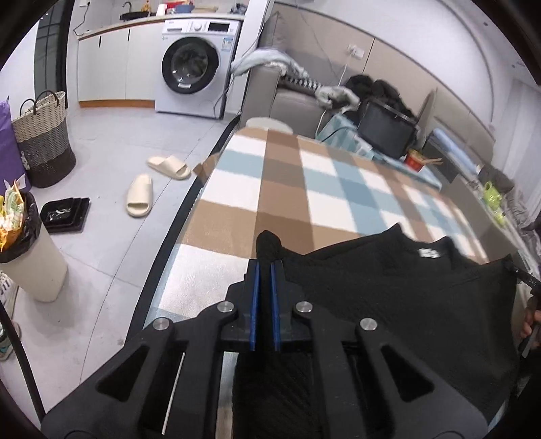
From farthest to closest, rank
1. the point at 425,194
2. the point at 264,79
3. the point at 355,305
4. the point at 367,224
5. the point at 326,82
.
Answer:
the point at 326,82, the point at 264,79, the point at 425,194, the point at 367,224, the point at 355,305

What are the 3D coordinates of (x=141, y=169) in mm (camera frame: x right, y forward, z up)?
(-731, 1081, 268)

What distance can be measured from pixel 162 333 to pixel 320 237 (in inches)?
8.32

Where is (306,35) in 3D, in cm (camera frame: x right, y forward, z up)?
(43.9, 154.5, 183.8)

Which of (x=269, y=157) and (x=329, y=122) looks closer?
(x=269, y=157)

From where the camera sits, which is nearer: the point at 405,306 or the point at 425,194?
the point at 405,306

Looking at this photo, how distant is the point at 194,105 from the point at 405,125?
5.649 ft

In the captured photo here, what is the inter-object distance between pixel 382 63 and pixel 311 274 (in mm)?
2618

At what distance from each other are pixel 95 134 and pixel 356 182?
6.421ft

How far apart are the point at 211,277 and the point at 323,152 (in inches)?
14.77

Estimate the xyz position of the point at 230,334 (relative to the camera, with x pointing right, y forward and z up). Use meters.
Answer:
(-0.012, 0.069, -0.045)

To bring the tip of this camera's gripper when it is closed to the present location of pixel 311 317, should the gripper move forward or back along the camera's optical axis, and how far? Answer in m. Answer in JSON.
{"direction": "back", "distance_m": 0.057}

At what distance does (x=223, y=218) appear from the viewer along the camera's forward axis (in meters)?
0.233

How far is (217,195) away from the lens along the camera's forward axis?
0.850 ft

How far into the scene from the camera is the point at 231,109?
1827 millimetres

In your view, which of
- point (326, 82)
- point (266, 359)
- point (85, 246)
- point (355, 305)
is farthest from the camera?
point (326, 82)

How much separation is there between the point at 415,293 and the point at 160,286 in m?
0.276

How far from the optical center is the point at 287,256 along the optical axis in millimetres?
194

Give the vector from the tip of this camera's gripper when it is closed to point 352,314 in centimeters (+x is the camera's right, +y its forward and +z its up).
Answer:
(8.1, 3.1, -5.6)

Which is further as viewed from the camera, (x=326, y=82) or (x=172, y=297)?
(x=326, y=82)

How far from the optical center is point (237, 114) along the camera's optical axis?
6.121 ft

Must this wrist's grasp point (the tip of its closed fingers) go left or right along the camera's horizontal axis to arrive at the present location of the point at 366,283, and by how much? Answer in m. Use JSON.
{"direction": "right", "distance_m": 0.105}

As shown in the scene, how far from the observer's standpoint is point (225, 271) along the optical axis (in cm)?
18.4

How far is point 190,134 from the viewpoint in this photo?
151.7 centimetres

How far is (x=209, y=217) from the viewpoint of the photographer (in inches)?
8.99

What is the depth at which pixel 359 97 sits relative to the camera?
1571 millimetres

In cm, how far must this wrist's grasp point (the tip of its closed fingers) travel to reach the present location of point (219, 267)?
7.0
